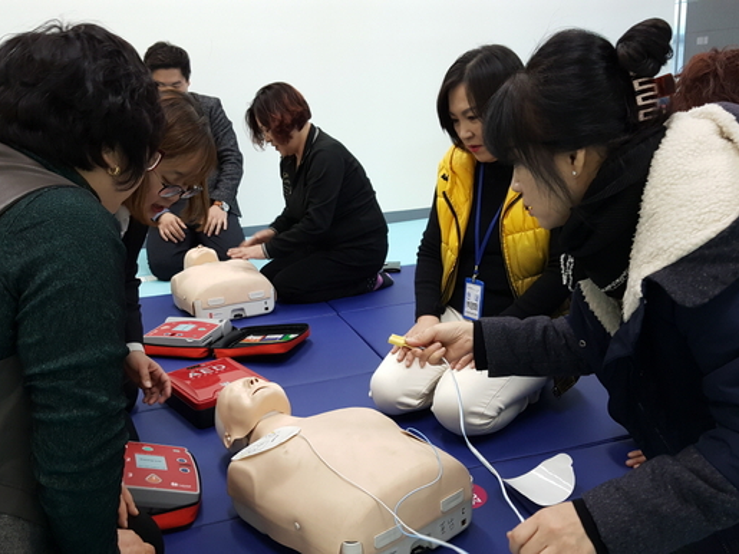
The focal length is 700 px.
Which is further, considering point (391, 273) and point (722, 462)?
point (391, 273)

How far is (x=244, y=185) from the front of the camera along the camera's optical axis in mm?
5380

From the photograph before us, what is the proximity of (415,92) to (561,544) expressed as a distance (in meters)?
5.06

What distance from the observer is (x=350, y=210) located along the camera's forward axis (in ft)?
11.2

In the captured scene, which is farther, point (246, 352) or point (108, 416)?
point (246, 352)

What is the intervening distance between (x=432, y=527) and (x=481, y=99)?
4.08ft

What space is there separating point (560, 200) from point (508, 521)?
31.0 inches

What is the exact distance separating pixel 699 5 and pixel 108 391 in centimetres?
709

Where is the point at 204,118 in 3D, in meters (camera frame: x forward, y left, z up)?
(1.67, 0.40, 0.38)

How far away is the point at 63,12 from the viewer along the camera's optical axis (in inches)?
184

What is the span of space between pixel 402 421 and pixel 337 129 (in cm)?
380

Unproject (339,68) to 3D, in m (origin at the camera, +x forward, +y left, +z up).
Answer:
(5.38, 0.23, 1.61)

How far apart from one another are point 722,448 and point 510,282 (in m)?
1.30

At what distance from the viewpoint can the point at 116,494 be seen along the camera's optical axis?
3.33 feet

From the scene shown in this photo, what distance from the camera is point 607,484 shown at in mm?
1017

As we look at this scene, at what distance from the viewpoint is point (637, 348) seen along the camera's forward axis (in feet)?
3.81

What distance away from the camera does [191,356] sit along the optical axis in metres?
2.55

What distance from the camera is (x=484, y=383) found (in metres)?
1.94

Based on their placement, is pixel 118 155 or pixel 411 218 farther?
pixel 411 218

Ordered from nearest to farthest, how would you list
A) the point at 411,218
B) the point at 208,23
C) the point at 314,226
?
the point at 314,226 < the point at 208,23 < the point at 411,218

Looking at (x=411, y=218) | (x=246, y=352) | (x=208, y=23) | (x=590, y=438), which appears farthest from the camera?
(x=411, y=218)

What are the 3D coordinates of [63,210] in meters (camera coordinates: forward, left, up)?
(0.91, 0.40, 0.09)

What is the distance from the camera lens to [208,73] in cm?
503
